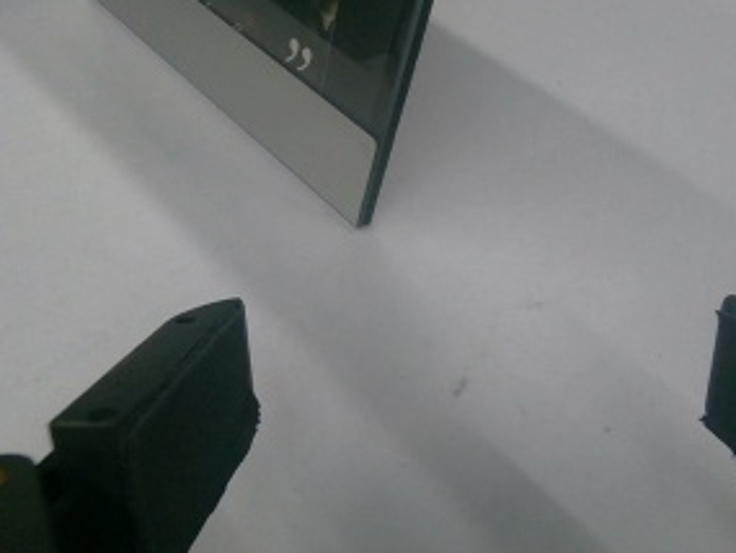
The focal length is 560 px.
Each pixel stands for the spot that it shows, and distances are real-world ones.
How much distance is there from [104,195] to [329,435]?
0.322 ft

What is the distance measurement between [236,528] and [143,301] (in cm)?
6.3

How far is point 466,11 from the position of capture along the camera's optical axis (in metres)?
0.241

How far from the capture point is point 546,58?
22.3 centimetres

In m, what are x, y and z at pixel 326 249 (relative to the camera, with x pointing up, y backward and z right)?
(0.008, -0.161, -0.011)

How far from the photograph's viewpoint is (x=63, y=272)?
153 mm

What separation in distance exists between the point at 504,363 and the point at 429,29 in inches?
6.02

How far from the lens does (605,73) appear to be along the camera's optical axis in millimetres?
220

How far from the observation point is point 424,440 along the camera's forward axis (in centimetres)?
12.9

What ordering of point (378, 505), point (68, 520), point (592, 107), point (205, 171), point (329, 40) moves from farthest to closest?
point (592, 107) > point (205, 171) > point (329, 40) > point (378, 505) > point (68, 520)

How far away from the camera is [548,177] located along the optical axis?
18.3 cm

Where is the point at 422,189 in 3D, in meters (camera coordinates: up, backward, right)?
(0.027, -0.176, 0.017)

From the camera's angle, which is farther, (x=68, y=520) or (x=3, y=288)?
(x=3, y=288)

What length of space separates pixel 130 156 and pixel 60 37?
0.231ft

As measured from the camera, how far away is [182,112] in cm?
19.3

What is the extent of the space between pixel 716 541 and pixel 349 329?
0.324 ft

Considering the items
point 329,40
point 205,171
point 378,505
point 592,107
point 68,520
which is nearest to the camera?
point 68,520

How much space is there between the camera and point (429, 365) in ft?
0.459

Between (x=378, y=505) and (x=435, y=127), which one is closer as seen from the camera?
(x=378, y=505)

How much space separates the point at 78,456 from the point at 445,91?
177 millimetres

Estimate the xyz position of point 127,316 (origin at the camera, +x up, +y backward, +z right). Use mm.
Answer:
(-10, -146, -59)

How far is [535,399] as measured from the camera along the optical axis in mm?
135
